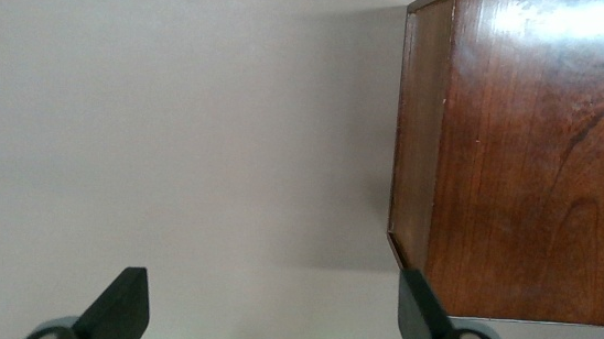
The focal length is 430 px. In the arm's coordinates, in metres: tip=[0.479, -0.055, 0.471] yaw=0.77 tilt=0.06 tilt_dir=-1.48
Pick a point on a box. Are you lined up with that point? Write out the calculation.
Box: pixel (528, 148)
Going straight down, the gripper lands at: (304, 130)
Gap right in the picture ≈ 0.225 m
Gap up in the picture ≈ 0.006 m (measured parallel to the ground, though from here the point appears below the landing spot)
Picture right, in the arm's axes = (cos(yaw), sin(yaw)) = (cos(0.77), sin(0.77)) = (0.718, 0.696)
Picture up, in the arm's axes = (-sin(yaw), cos(yaw)) = (-0.696, 0.718)
Move = gap right · picture right + gap up · picture up = 0.225 · (0.718, 0.696) + 0.006 · (-0.696, 0.718) = (0.157, 0.161) m
Goal = tip + move = (0.479, -0.055) + (0.157, 0.161) = (0.636, 0.106) m
Distance to move = √(0.157² + 0.161²) = 0.225 m
Lined up (within 0.02 m)? 0.225 ≥ 0.02, so no
